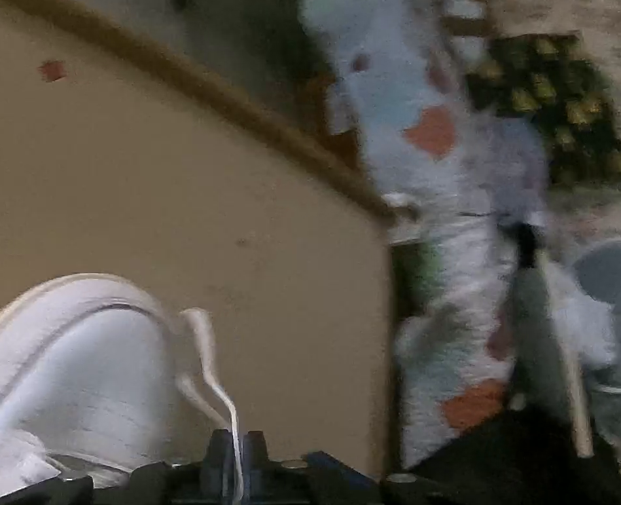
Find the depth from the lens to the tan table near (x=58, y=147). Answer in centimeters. Approx. 18.8cm
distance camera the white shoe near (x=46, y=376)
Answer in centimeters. Approx. 11.2cm
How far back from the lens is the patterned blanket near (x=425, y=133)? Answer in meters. Approx. 0.761m
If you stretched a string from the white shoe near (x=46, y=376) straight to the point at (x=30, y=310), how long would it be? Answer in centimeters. Approx. 2.0cm
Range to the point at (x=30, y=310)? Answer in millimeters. Approx. 119mm
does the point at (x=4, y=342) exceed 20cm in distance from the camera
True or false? False
